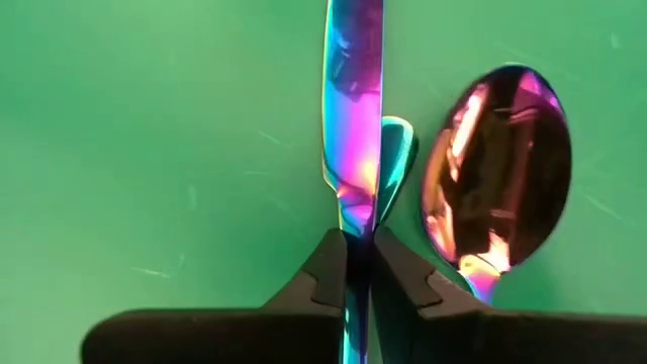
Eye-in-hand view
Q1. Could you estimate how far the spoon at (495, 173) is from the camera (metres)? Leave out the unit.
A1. 0.092

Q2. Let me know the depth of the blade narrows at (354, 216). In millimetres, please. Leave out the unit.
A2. 97

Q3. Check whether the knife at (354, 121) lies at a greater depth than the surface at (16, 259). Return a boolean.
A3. False

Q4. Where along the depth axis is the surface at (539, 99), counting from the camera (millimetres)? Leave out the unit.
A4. 91

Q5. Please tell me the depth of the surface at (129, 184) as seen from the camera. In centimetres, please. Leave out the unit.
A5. 11.3

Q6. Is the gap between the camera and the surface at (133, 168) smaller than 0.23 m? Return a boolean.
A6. True

